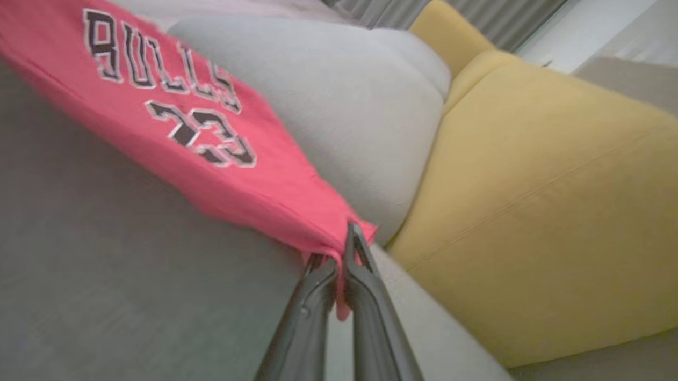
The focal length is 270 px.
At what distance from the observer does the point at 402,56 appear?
123.9 centimetres

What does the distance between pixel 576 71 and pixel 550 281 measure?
1.418 metres

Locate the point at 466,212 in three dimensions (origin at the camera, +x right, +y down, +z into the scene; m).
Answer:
(0.191, 0.034, 0.396)

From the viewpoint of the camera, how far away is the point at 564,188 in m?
0.305

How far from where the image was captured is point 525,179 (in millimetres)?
341

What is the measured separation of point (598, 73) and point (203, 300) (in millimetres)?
1557

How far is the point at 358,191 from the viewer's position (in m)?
0.459

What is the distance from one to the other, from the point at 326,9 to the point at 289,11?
889mm

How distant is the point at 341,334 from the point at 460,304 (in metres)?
0.308

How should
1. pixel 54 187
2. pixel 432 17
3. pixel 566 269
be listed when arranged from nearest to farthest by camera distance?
pixel 54 187 < pixel 566 269 < pixel 432 17

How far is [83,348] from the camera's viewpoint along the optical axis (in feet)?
0.382

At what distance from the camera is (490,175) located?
40.4 cm

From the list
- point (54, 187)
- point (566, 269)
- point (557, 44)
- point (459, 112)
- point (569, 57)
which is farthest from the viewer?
point (557, 44)

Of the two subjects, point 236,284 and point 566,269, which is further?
point 566,269

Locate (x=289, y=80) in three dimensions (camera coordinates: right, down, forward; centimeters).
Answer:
(-8.9, -19.5, 48.7)

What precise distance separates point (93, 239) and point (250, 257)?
0.311 feet

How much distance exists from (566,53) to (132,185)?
210.5 centimetres

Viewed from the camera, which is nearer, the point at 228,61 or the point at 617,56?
the point at 228,61

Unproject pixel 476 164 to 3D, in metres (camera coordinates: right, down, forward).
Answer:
(0.246, -0.046, 0.479)

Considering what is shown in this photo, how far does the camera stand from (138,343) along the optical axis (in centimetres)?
12.9

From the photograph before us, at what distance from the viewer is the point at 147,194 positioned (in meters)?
0.185

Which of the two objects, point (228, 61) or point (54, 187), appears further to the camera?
point (228, 61)

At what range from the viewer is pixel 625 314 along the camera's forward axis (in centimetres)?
32.0
